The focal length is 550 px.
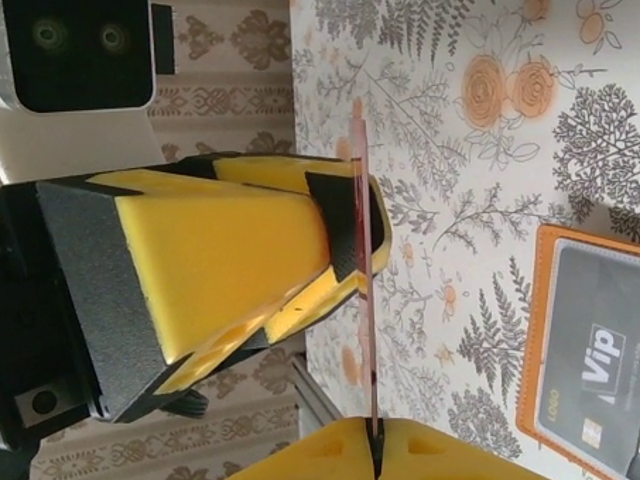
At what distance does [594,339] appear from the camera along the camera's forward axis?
0.715ft

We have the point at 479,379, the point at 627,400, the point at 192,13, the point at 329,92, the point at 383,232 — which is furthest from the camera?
the point at 192,13

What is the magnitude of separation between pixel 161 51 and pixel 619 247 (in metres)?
0.182

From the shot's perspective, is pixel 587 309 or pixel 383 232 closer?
pixel 383 232

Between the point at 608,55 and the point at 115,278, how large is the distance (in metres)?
0.204

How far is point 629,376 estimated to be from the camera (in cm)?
20.4

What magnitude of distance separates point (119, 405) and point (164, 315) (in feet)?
0.114

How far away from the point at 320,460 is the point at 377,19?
0.387 meters

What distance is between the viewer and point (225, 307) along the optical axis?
111mm

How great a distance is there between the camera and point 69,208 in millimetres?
125

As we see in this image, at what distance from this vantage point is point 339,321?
564 millimetres

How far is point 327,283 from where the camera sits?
14.1 centimetres

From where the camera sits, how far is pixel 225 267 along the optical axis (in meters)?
0.111

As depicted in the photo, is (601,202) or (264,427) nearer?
(601,202)

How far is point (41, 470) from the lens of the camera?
2.192 ft

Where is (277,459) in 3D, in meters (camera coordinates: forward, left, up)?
(0.077, 0.006, -0.030)

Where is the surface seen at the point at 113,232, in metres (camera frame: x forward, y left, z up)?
(0.115, 0.041, 0.002)

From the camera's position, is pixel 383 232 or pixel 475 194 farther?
pixel 475 194

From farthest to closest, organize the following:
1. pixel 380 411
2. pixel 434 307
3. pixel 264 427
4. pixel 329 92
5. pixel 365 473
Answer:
1. pixel 264 427
2. pixel 329 92
3. pixel 380 411
4. pixel 434 307
5. pixel 365 473

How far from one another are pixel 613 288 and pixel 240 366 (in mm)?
587

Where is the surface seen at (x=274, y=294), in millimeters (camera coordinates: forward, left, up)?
(112, 9, -11)

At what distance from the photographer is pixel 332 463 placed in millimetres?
75

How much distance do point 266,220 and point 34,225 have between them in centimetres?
7.1
